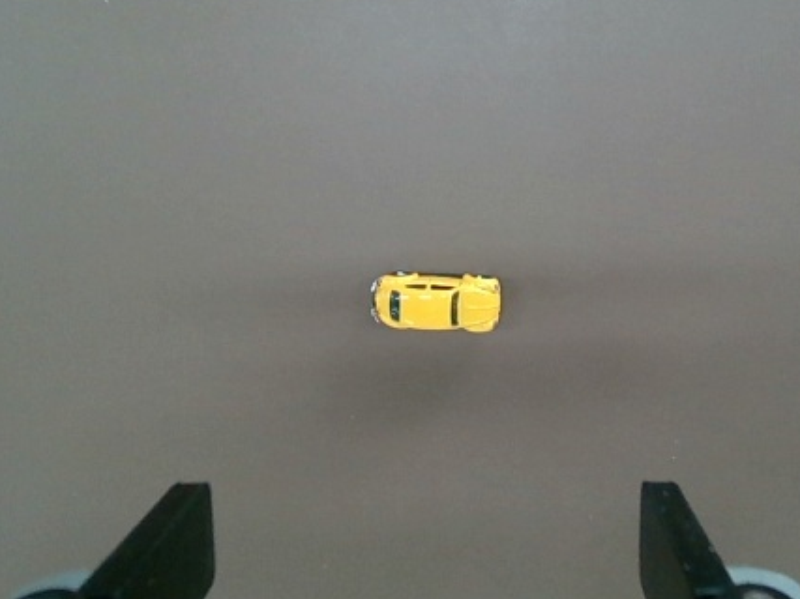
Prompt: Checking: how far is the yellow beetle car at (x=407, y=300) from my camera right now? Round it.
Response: The camera sees the yellow beetle car at (x=407, y=300) at a depth of 60 cm.

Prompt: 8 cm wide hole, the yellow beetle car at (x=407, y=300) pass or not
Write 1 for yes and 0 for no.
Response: 1

